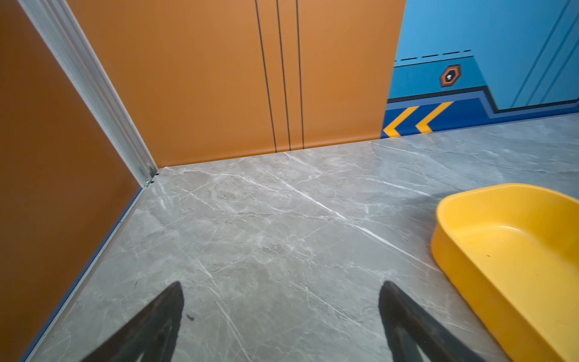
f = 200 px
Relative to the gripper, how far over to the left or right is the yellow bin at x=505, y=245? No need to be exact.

0.30 m right.

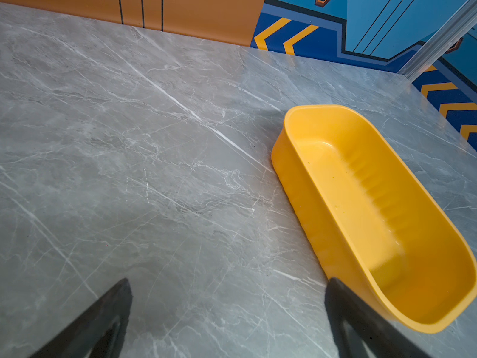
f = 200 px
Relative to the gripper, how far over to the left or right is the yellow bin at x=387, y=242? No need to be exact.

0.22 m right.

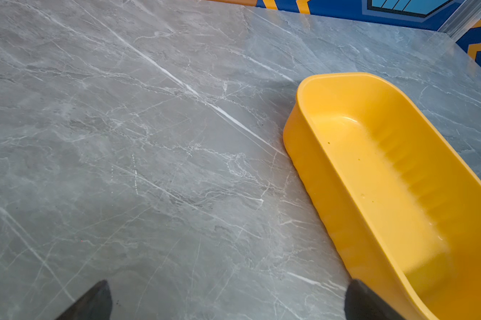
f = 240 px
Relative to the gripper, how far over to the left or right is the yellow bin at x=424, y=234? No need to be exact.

0.22 m right.

